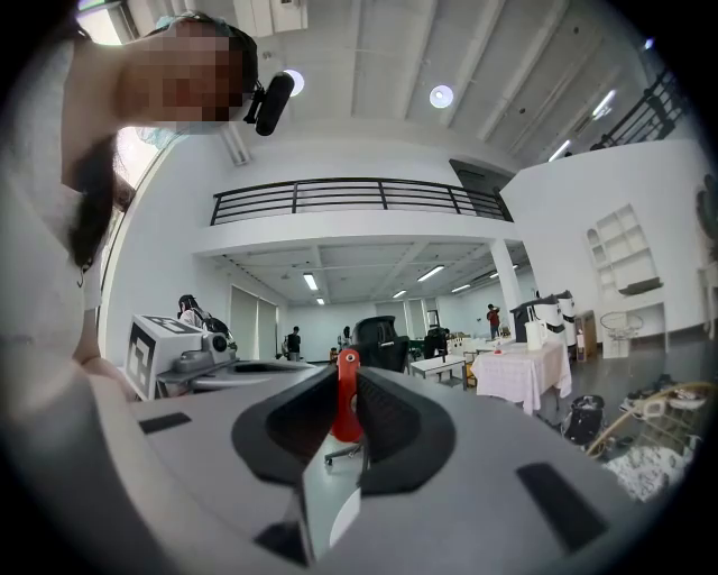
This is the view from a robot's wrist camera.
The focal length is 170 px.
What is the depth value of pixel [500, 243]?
2.65 metres
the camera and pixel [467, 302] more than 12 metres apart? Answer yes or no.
no
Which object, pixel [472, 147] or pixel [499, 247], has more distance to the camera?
pixel [472, 147]
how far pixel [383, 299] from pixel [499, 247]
3.67 metres
